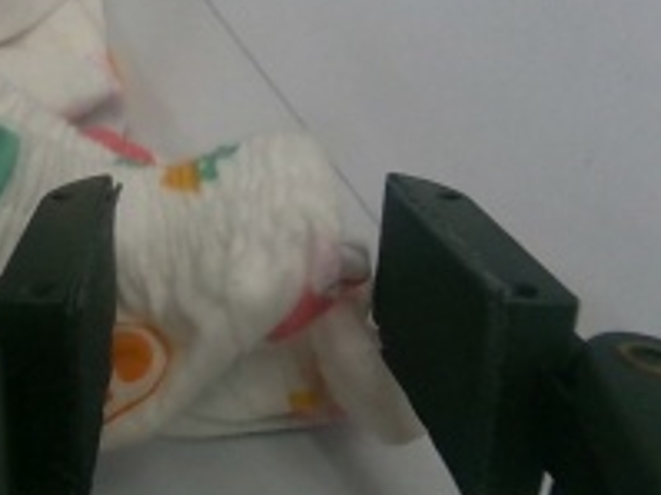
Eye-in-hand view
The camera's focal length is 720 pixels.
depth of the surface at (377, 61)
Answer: Roughly 0.160 m from the viewpoint.
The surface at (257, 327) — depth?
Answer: Estimated at 0.095 m.
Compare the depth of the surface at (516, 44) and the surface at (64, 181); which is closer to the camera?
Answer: I'd say the surface at (64, 181).
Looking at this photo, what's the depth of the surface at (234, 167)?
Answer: 0.098 m from the camera.
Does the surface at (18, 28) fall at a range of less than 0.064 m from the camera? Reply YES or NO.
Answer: NO.
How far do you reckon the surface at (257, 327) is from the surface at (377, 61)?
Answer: Estimated: 0.085 m.
